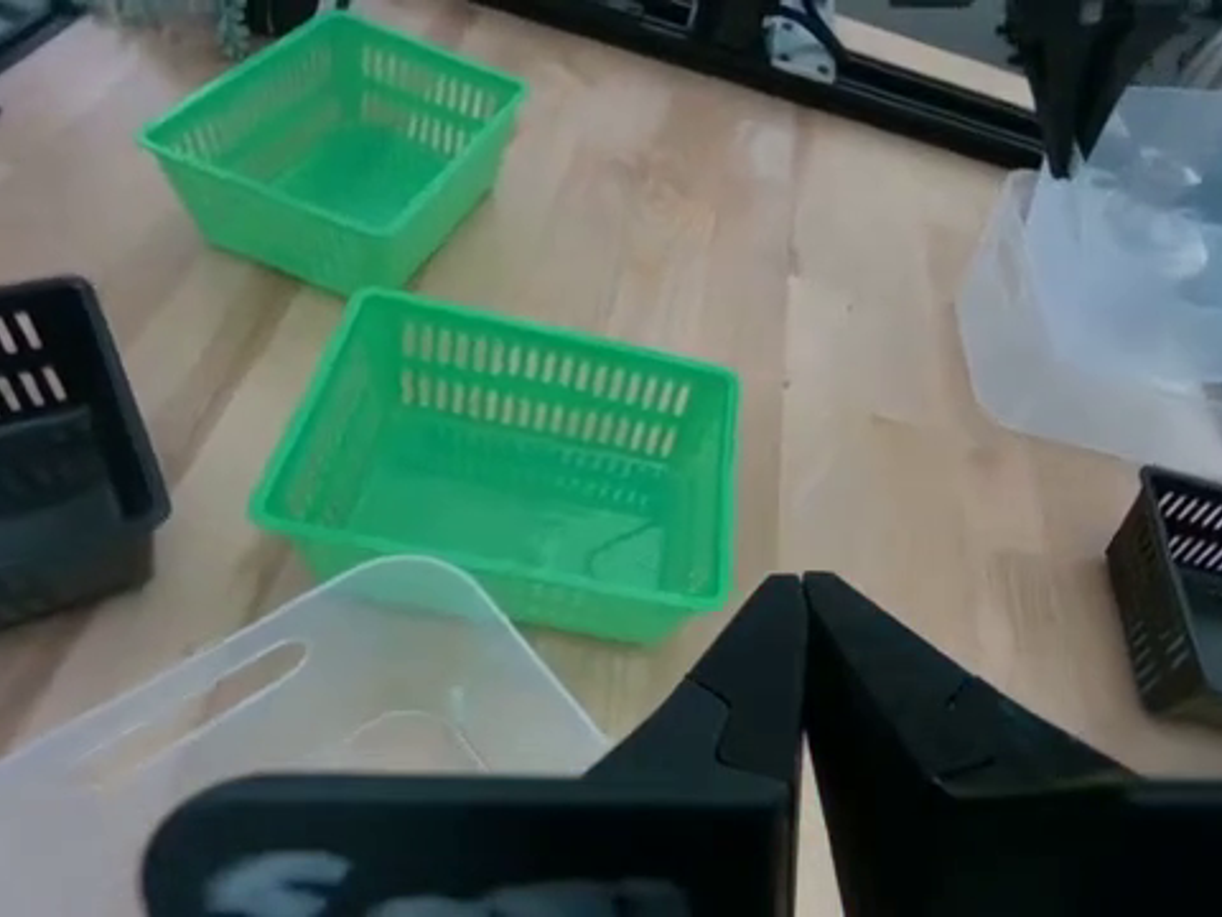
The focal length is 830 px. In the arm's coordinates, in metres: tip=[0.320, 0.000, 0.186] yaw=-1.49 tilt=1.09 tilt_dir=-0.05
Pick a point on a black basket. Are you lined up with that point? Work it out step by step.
Black basket: pixel (31, 482)
Going straight down, the gripper lands: below the picture
Error right in the picture ~ -0.211 m
Error up in the picture ~ 0.126 m
Picture right, in the arm's axes = (cos(yaw), sin(yaw)) = (cos(-1.49), sin(-1.49)) = (0.081, -0.997)
Picture up, in the arm's axes = (-sin(yaw), cos(yaw)) = (0.997, 0.081)
Move = error right * picture right + error up * picture up = -0.211 * (0.081, -0.997) + 0.126 * (0.997, 0.081) = (0.109, 0.221) m
Target = tip + move = (0.320, 0.000) + (0.109, 0.221) = (0.429, 0.221) m
Distance to move = sqrt(0.109**2 + 0.221**2) = 0.246 m
Lined up (within 0.02 m)? 0.246 >= 0.02, so no
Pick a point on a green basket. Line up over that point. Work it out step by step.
Green basket: pixel (332, 151)
Going straight down, the gripper lands: below the picture
Error right in the picture ~ -0.178 m
Error up in the picture ~ 0.356 m
Picture right, in the arm's axes = (cos(yaw), sin(yaw)) = (cos(-1.49), sin(-1.49)) = (0.081, -0.997)
Picture up, in the arm's axes = (-sin(yaw), cos(yaw)) = (0.997, 0.081)
Move = error right * picture right + error up * picture up = -0.178 * (0.081, -0.997) + 0.356 * (0.997, 0.081) = (0.341, 0.206) m
Target = tip + move = (0.320, 0.000) + (0.341, 0.206) = (0.661, 0.206) m
Distance to move = sqrt(0.341**2 + 0.206**2) = 0.398 m
Already lined up (within 0.02 m)? 0.398 >= 0.02, so no
